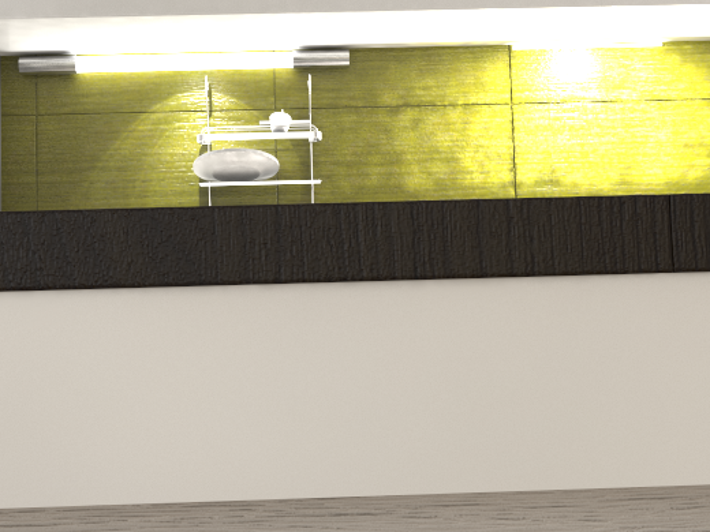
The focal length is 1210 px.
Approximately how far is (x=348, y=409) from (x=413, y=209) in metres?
0.14

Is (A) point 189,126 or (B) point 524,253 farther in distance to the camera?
(A) point 189,126

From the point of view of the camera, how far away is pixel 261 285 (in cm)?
81

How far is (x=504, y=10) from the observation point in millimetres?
2352

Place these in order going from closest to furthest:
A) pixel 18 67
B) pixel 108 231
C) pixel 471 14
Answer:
pixel 108 231
pixel 471 14
pixel 18 67

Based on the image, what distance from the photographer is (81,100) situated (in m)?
2.61

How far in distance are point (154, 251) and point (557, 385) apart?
284 millimetres

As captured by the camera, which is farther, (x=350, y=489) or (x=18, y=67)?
(x=18, y=67)

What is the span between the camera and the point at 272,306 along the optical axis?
2.67 ft

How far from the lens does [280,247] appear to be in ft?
2.66

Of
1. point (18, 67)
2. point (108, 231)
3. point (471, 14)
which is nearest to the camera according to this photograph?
point (108, 231)

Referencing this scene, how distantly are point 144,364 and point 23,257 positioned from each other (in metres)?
0.11

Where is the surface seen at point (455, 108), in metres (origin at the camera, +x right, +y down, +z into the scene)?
(0.22, -0.35, 2.66)

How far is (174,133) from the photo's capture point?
8.60 feet

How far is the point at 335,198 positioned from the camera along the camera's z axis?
2640 millimetres

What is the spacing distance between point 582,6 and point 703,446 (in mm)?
1657

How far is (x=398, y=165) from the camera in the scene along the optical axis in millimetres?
2651

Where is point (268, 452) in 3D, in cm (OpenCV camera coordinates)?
(-6, 12, 81)

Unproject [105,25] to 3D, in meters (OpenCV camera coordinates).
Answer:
(-0.49, -0.48, 2.36)

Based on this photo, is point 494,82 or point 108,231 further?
point 494,82

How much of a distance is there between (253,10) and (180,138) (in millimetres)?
425

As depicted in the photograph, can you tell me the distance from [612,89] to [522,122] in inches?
8.5

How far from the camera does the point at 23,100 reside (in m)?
2.60
